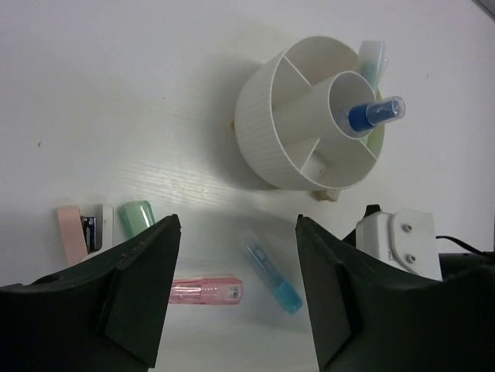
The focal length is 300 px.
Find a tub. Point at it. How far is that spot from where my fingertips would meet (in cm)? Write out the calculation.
Where the fingertips would meet: at (236, 224), depth: about 14.9 cm
Tub: at (267, 136), depth: about 27.1 cm
Forward = object depth - fingertip depth = 27.1 - 14.9 = 12.2 cm
Right of the fingertips: about 2.2 cm
Down from the fingertips: about -6.3 cm
Total distance = sqrt(forward^2 + right^2 + down^2) = sqrt(12.2^2 + 2.2^2 + (-6.3)^2) = 13.9 cm
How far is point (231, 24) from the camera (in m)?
0.348
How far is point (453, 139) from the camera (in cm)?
56.5
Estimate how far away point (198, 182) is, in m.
0.320
